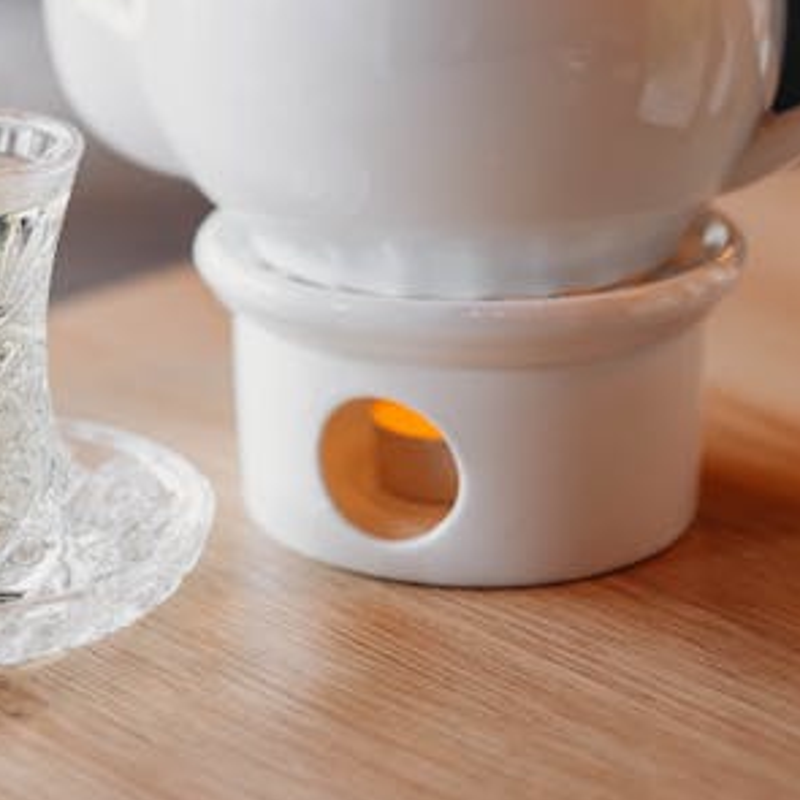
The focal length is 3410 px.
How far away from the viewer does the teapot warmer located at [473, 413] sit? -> Its depth is about 67.9 cm.
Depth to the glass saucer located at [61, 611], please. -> Roughly 64.9 cm.
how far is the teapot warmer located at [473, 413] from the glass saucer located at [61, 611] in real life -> 9.2 cm
